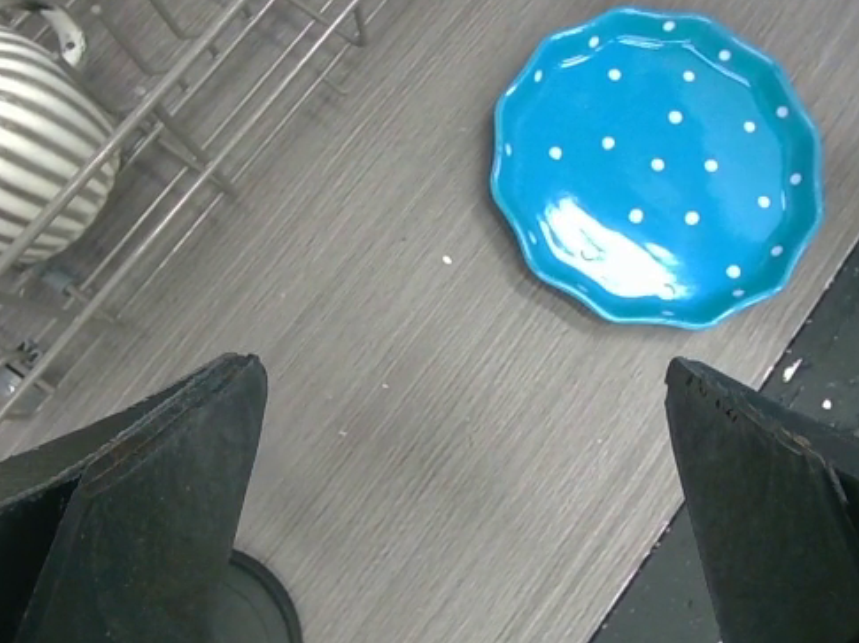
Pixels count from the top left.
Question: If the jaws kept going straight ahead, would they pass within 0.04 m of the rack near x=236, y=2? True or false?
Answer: False

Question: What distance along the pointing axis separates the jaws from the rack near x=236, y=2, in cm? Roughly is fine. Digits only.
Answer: 17

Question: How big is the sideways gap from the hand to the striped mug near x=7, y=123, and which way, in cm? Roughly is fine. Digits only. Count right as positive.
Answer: -18

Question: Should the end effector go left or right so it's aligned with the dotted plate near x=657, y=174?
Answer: right

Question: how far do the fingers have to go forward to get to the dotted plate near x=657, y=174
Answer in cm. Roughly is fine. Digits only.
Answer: 23

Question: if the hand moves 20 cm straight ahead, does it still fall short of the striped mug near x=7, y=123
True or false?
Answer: False

